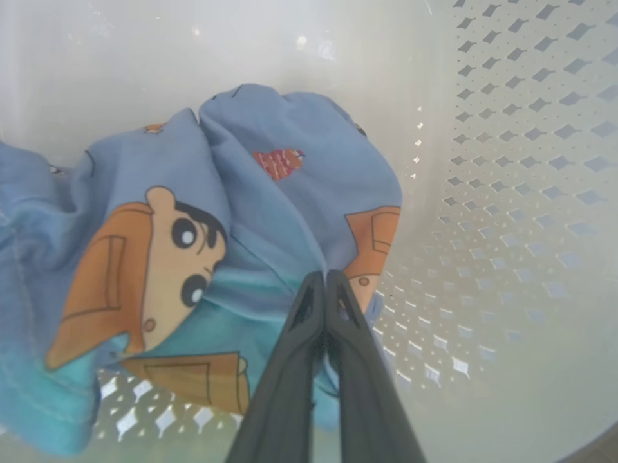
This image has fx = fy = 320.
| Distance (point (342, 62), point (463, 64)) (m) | 0.066 |
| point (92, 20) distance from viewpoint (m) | 0.172 |
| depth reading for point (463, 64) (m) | 0.154 |
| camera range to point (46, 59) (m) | 0.173 |
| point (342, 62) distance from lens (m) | 0.177 |
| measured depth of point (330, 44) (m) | 0.175 |
